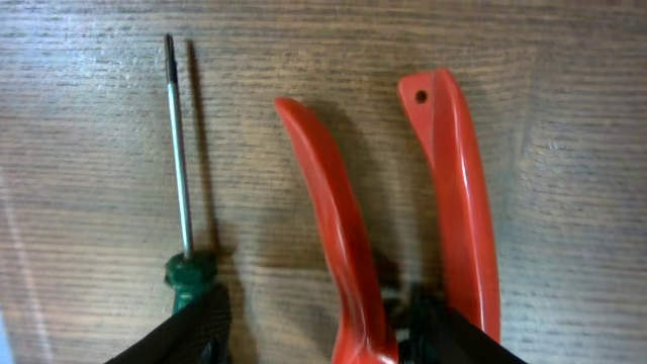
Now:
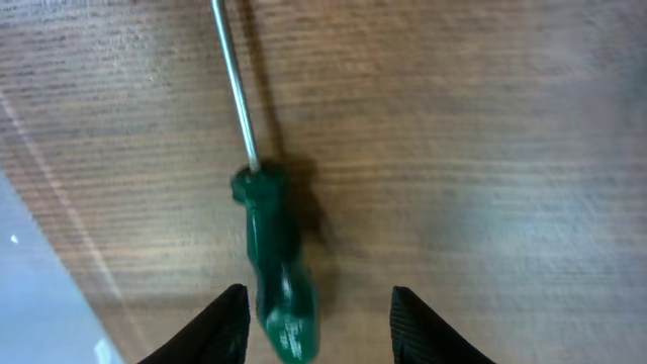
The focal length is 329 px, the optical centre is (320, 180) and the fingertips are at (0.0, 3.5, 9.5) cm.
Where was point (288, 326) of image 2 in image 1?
out of view
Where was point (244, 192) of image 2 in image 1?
[173, 275]
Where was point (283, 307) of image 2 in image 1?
out of view
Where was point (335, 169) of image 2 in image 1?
[259, 264]
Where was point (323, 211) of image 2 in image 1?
[247, 298]
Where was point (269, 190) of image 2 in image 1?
[196, 277]
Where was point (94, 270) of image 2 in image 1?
[31, 331]
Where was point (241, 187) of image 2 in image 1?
[171, 271]
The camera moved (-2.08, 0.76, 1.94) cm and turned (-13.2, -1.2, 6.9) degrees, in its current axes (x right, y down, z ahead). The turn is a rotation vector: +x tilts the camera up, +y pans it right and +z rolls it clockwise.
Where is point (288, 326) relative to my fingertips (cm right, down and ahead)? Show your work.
Same point in image 1: out of view, so can't triangulate
Estimated depth ≈ 9.9 cm
Right of the camera = (x − centre x) × depth ÷ focal length = (288 − 320) × 9.9 ÷ 329 = -1.0 cm
Down from the camera = (y − centre y) × depth ÷ focal length = (326 − 180) × 9.9 ÷ 329 = 4.4 cm
From the fingertips = (right, down, depth) − fingertips = (-1.0, 4.4, 9.9) − (0.0, 3.5, 9.5) = (-1.0, 0.9, 0.4) cm
Between the fingers? yes
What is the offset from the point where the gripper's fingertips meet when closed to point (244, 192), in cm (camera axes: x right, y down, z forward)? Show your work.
Same point in image 1: (173, 275)
Lens distortion: small
Without the rotation = (173, 275) rotated by (13.2, 1.2, -6.9) degrees = (195, 212)
Disparity in x = 195 − 244 = -49 px
Pixels from centre = 195 − 320 = -125 px
Depth = (focal length × move right − pixels from centre × move ahead) ÷ disparity = (329 × (-2.08) − (-125) × 1.94) ÷ (-49) = (-684.32 − (-242.5)) ÷ (-49) = -441.82 ÷ (-49) = 9.0 cm
Right of the camera = (x − centre x) × depth ÷ focal length = (244 − 320) × 9.0 ÷ 329 = -2.1 cm
Down from the camera = (y − centre y) × depth ÷ focal length = (192 − 180) × 9.0 ÷ 329 = 0.3 cm
From the fingertips = (right, down, depth) − fingertips = (-2.1, 0.3, 9.0) − (0.0, 3.5, 9.5) = (-2.1, -3.2, -0.5) cm
Between the fingers? no
